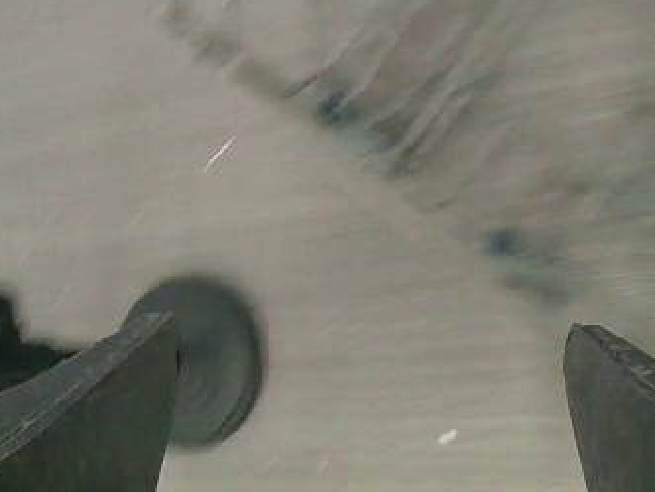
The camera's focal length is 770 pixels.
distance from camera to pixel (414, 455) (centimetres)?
~42.4 centimetres
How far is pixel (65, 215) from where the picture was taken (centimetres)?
~58.0 centimetres
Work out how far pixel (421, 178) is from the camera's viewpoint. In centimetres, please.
~44.9 centimetres
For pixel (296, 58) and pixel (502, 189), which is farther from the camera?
Pixel (296, 58)
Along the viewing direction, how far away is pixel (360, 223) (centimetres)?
~46.3 centimetres
